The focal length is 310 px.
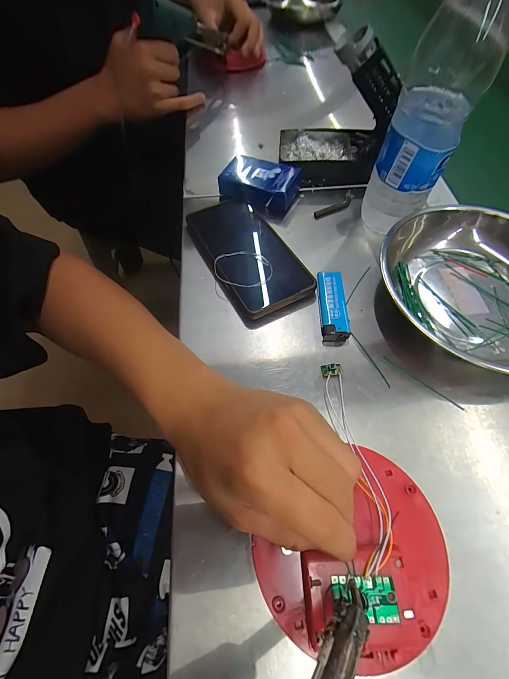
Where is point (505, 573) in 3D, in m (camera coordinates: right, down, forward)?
(0.161, 0.150, 0.197)

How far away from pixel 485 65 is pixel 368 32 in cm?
14.3

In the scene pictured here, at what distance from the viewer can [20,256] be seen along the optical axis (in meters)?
0.272

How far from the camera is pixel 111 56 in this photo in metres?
0.454

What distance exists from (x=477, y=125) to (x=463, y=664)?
59.9 cm

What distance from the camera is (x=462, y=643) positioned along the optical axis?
0.598ft

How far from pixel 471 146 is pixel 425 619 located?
1.945 ft

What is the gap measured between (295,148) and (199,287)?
0.800 ft

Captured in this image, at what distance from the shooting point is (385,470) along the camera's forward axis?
0.732 ft

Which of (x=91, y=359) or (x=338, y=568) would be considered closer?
(x=338, y=568)

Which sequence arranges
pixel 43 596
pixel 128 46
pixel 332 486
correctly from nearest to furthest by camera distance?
pixel 332 486 < pixel 43 596 < pixel 128 46

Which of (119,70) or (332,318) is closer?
(332,318)

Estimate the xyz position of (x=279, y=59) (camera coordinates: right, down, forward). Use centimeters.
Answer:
(4.7, -51.4, 56.6)

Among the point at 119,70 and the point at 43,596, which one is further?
the point at 119,70

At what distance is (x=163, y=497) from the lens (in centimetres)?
33.4

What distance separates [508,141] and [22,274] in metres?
0.667

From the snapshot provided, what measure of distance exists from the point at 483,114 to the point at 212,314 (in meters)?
0.483

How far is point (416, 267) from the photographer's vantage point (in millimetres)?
323

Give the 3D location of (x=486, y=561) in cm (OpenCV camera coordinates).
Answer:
(15.1, 14.5, 20.1)

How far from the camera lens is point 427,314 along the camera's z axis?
29.5 centimetres

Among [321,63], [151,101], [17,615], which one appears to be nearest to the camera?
[17,615]

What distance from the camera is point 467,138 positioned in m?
0.461

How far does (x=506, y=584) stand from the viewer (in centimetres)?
19.5
